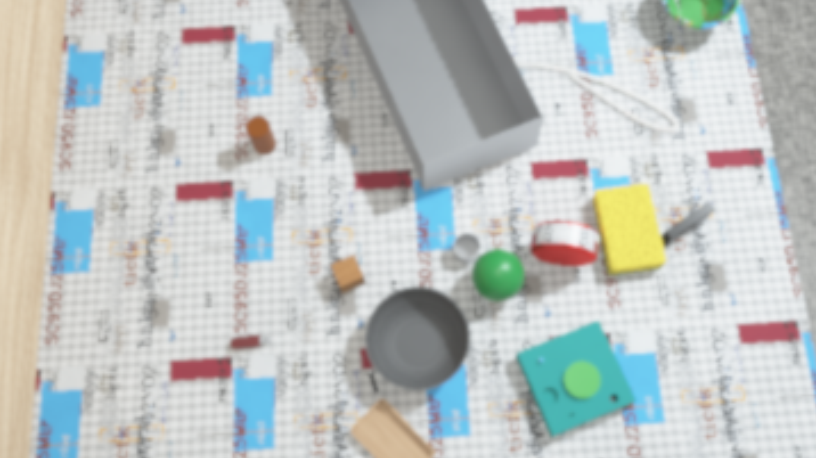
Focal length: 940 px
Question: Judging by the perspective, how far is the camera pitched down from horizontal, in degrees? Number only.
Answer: 72

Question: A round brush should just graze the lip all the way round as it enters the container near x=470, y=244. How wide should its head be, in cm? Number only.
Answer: 3.1

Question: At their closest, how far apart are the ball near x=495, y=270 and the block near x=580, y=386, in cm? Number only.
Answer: 6.4

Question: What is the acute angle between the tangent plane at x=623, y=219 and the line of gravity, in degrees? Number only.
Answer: 90

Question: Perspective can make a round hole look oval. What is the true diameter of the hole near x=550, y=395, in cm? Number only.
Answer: 2.0

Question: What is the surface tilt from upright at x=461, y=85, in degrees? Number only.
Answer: 90

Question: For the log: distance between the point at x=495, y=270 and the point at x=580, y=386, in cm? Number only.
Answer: 17.2

